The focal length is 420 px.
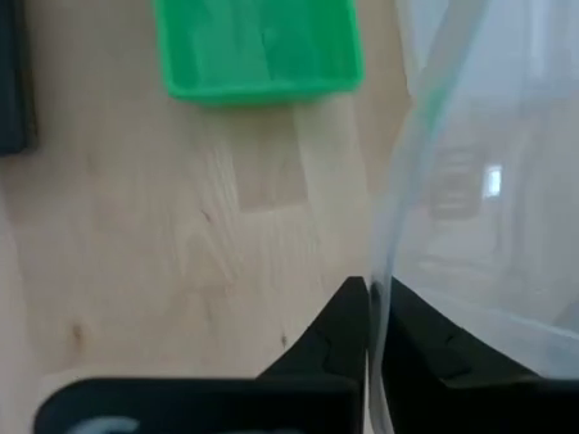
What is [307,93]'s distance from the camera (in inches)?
9.49

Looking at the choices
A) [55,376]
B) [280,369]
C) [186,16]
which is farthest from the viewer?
[186,16]

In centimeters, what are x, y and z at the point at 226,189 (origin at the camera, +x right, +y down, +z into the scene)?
(-4.1, -1.8, 28.3)

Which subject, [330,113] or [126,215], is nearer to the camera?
[126,215]

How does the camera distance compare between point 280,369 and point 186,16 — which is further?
point 186,16

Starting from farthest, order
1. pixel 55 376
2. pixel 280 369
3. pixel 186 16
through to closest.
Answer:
pixel 186 16 → pixel 55 376 → pixel 280 369

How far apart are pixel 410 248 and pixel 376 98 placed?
0.112 metres

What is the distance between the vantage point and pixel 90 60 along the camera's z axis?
27.7 cm

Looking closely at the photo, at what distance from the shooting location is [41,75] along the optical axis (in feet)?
0.893

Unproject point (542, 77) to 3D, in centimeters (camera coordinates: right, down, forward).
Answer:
(18.6, -10.3, 29.2)

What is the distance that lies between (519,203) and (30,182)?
1.075 ft

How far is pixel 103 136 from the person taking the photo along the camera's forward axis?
27.5 cm

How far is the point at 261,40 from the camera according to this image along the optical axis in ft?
0.953

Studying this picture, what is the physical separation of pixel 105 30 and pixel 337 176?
17.7cm

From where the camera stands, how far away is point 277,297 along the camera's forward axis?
0.281 m

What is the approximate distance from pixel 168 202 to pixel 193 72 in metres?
0.086

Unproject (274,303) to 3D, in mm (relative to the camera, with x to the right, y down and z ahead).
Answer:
(-10, 58, 281)

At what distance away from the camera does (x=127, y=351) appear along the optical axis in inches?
10.49

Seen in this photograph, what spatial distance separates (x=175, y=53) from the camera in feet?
0.786

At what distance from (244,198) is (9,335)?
15.9 cm

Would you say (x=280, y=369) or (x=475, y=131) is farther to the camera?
(x=475, y=131)

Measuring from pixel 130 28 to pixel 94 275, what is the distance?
160mm

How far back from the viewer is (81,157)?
0.892 feet
